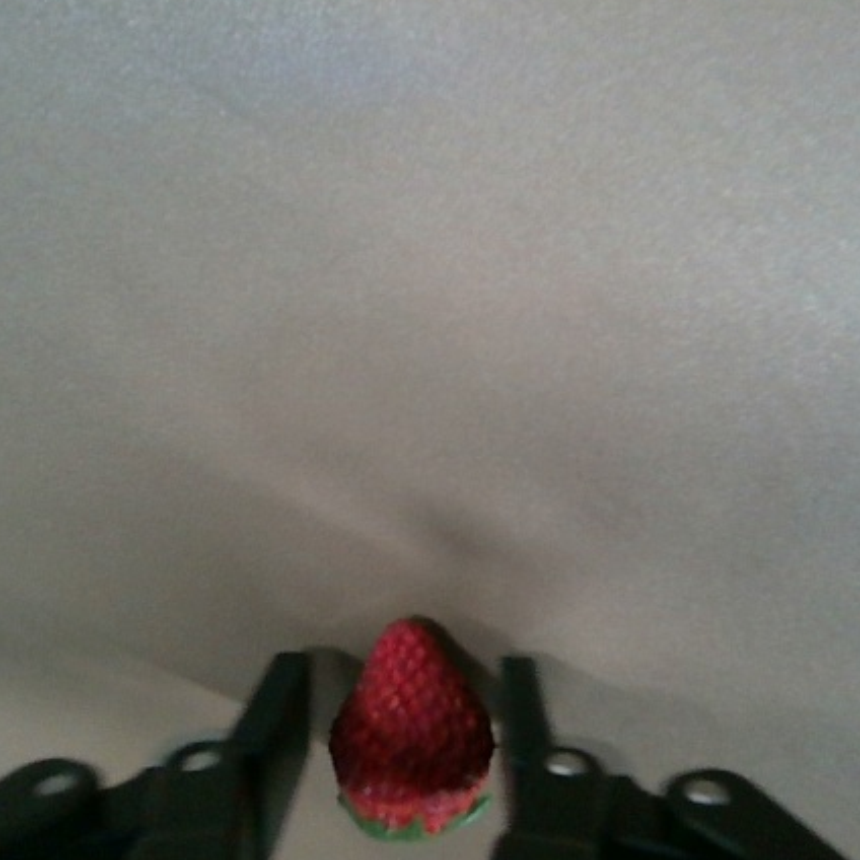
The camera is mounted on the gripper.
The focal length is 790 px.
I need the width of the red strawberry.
Approximately 2.8 cm
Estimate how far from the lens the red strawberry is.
Approximately 13.7 cm
